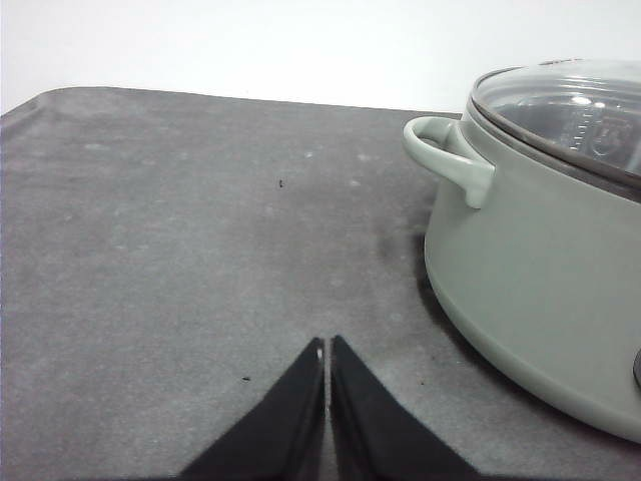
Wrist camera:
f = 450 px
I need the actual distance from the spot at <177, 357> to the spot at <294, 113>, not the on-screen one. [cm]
Approximately 47.8 cm
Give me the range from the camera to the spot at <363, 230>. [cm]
Approximately 40.6 cm
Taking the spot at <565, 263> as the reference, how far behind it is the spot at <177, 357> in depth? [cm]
Approximately 6.5 cm
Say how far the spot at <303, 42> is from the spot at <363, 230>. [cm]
Approximately 39.2 cm
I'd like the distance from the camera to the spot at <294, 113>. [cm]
Approximately 67.0 cm
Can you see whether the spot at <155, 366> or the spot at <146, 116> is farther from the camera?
The spot at <146, 116>
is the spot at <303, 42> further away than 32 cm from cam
Yes
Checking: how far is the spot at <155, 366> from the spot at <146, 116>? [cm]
Approximately 43.9 cm
